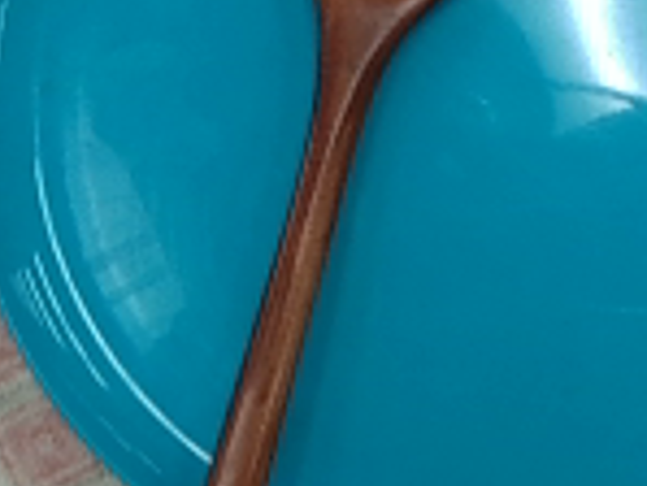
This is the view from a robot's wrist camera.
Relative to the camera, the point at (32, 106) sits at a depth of 24.6 centimetres.
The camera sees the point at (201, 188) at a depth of 24.4 centimetres.
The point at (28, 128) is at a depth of 24.6 centimetres.
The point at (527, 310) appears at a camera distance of 24.0 centimetres.
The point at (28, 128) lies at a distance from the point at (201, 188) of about 3.3 centimetres.
